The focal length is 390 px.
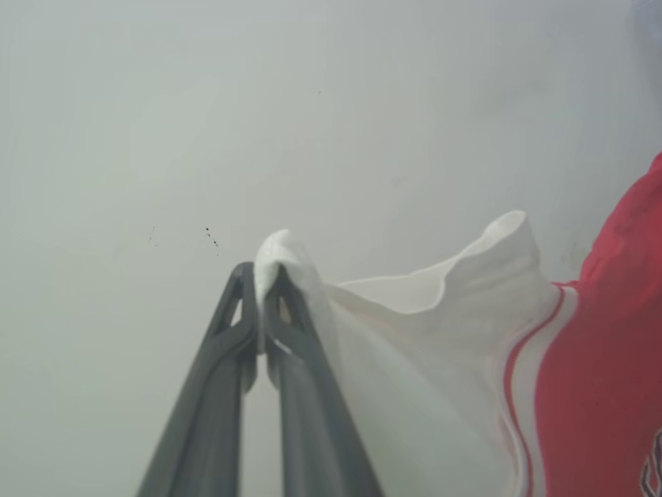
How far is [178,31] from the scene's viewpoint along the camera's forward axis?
64.0 centimetres

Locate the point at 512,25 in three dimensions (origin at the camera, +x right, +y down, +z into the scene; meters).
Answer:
(0.343, -0.422, 0.764)

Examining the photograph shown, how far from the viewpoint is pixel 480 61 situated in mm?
758

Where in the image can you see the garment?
(645, 327)

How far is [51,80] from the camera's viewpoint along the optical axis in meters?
0.565

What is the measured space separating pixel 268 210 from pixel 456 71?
1.516 ft

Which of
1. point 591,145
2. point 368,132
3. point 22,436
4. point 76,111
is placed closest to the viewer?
point 22,436

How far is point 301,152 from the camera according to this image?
679 millimetres

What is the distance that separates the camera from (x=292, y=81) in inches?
27.19

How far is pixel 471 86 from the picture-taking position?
776 mm

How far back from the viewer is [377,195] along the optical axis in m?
0.711

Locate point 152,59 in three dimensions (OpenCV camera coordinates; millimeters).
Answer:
(-301, -322, 620)

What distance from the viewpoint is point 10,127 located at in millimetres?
538

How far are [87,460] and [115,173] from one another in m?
0.435

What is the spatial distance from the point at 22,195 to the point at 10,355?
0.788 feet

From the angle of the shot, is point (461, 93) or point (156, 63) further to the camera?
point (461, 93)

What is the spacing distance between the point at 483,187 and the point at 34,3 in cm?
83.2

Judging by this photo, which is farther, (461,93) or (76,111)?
(461,93)
